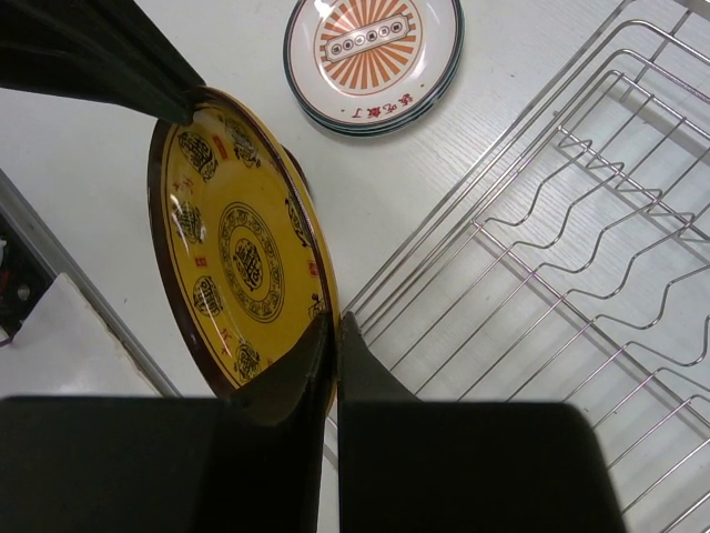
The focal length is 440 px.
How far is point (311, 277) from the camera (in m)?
0.160
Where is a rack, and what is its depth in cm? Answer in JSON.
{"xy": [553, 280], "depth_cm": 38.7}
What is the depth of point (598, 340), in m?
0.374
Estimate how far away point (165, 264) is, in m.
0.238
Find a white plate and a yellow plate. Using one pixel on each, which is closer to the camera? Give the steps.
White plate: pixel (366, 61), depth ≈ 43.0 cm
Yellow plate: pixel (245, 265), depth ≈ 19.7 cm
Comparison: 19.7 < 43.0
Closer: yellow plate
